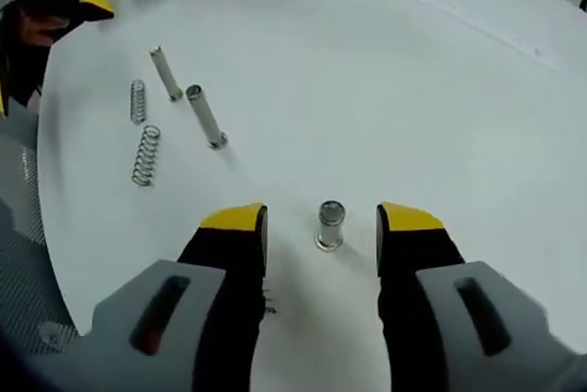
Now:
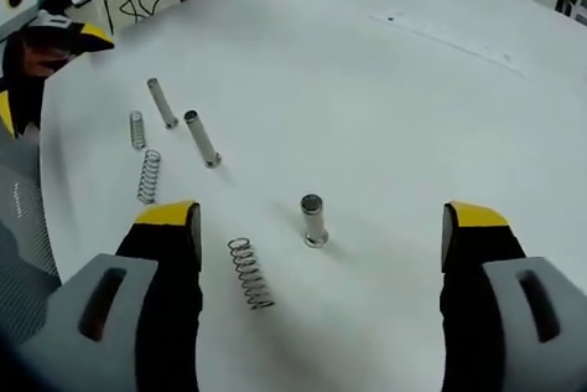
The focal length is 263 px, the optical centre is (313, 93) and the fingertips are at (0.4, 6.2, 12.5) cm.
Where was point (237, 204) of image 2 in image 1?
[241, 191]
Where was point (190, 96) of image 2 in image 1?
[197, 66]
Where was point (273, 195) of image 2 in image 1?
[282, 185]
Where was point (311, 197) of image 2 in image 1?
[331, 205]
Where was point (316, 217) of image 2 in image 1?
[336, 227]
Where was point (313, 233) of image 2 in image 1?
[327, 237]
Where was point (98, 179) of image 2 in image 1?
[94, 154]
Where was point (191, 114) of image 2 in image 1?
[194, 89]
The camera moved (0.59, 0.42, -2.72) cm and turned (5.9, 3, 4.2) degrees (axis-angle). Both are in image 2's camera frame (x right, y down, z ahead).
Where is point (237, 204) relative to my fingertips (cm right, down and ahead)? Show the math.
In image 1: (241, 191)
Lens distortion: significant, but it mostly cancels in the depth
With the camera's turn undone = (241, 191) rotated by (-5.9, -3, -4.2) degrees = (231, 231)
Disparity in y = 231 - 204 = 27 px
Pixels from centre = 231 - 93 = 138 px
Depth = (focal length * move down - pixels from centre * move ahead) / disparity = (263 * 0.42 - 138 * (-2.72)) / 27 = (110.46 - (-375.36)) / 27 = 485.82 / 27 = 18.0 cm
Right of the camera: about -5.7 cm
Down from the camera: about 8.3 cm
From the fingertips = (right, down, depth) - fingertips = (-5.7, 8.3, 18.0) - (0.4, 6.2, 12.5) = (-6.1, 2.1, 5.5) cm
Would the fingertips close on that exact spot? no
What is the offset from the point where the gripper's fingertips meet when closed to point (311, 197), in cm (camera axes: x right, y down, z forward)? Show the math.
In image 1: (331, 205)
Lens distortion: small
With the camera's turn undone = (331, 205) rotated by (-5.9, -3, -4.2) degrees = (327, 237)
Disparity in y = 237 - 197 = 40 px
Pixels from centre = 237 - 93 = 144 px
Depth = (focal length * move down - pixels from centre * move ahead) / disparity = (263 * 0.42 - 144 * (-2.72)) / 40 = (110.46 - (-391.68)) / 40 = 502.14 / 40 = 12.6 cm
Right of the camera: about -0.1 cm
Down from the camera: about 5.3 cm
From the fingertips = (right, down, depth) - fingertips = (-0.1, 5.3, 12.6) - (0.4, 6.2, 12.5) = (-0.5, -0.9, 0.1) cm
Would the fingertips close on that exact spot? yes
